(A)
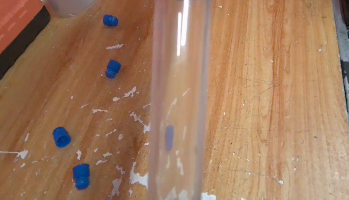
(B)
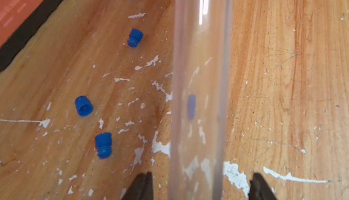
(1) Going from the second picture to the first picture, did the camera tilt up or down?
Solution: Up
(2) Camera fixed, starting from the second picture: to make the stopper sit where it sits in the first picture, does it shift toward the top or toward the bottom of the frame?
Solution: Toward the bottom
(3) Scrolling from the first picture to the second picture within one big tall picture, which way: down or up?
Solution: Down
